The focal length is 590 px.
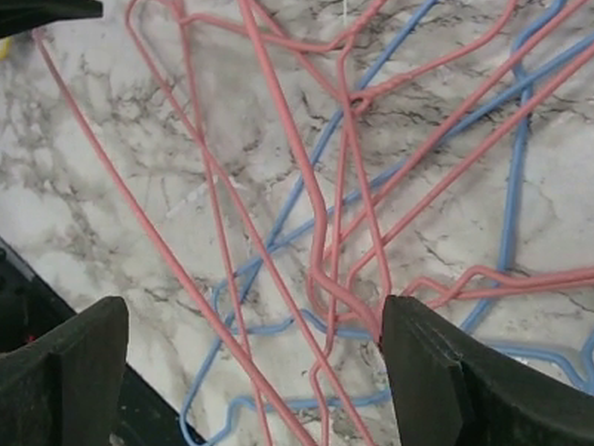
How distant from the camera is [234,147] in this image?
1.281 feet

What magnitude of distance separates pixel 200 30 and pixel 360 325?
0.790ft

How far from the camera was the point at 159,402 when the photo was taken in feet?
1.440

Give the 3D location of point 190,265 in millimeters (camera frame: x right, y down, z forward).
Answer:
(-77, 31, 418)

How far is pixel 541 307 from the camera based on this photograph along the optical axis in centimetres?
25.9

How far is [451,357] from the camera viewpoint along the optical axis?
0.099 m

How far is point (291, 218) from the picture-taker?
0.356m

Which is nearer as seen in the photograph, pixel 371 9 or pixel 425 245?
pixel 425 245

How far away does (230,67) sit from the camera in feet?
1.299

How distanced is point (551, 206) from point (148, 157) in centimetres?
30.5

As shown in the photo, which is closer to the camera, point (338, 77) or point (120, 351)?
point (120, 351)

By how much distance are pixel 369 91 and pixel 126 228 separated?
0.811 ft

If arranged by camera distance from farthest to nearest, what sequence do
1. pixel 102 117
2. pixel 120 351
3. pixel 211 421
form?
pixel 102 117 → pixel 211 421 → pixel 120 351

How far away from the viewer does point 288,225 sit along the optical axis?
357 millimetres

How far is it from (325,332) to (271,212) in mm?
83

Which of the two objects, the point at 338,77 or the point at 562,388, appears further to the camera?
the point at 338,77

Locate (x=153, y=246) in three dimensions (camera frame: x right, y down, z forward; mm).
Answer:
(-111, 18, 449)

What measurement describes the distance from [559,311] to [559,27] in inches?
4.88

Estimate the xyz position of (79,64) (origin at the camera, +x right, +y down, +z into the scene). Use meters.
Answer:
(-0.200, -0.146, 0.531)

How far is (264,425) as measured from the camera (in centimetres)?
36.3

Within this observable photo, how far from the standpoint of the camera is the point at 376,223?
12.28 inches

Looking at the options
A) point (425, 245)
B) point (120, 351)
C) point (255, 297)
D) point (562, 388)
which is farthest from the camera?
point (255, 297)

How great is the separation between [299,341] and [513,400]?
276 mm
